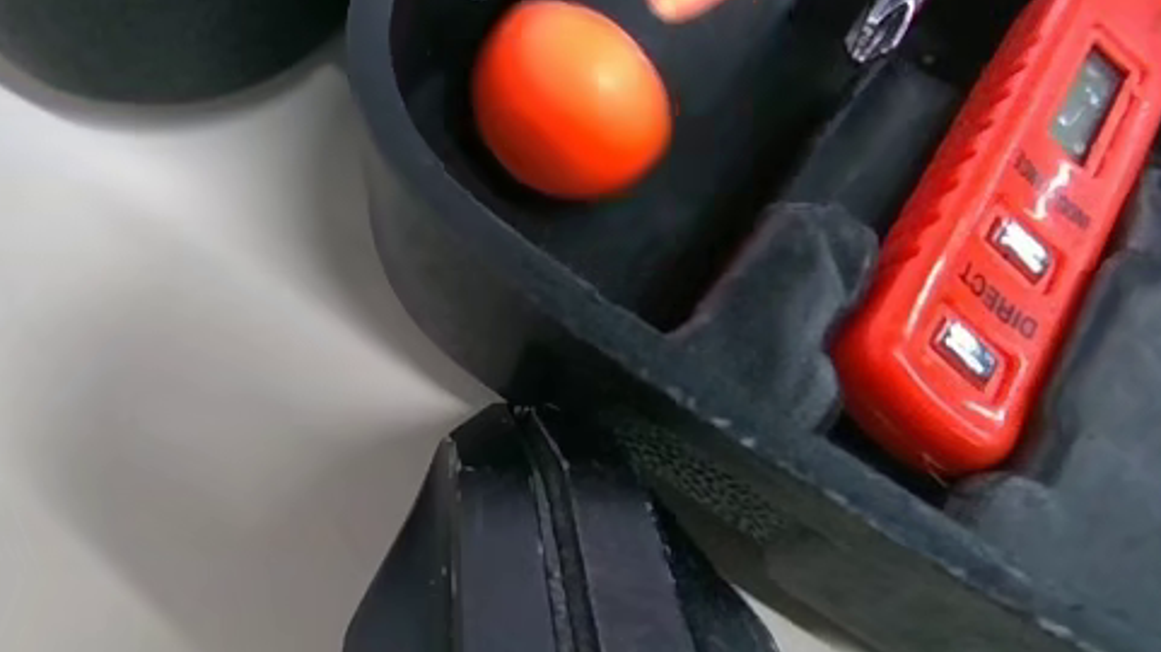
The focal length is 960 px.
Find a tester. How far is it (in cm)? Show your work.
Position in the image: (1000, 269)
Endpoints: (966, 101), (1135, 184)
Size in pixels = √((1135 − 966)² + (184 − 101)²) = 188 px
Real size ≈ 2.0 cm
Depth = focal length × real size ÷ size in pixels = 960 × 2.0 ÷ 188 = 10.2 cm
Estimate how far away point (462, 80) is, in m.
0.104
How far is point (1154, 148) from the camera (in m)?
0.111
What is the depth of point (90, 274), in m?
0.103
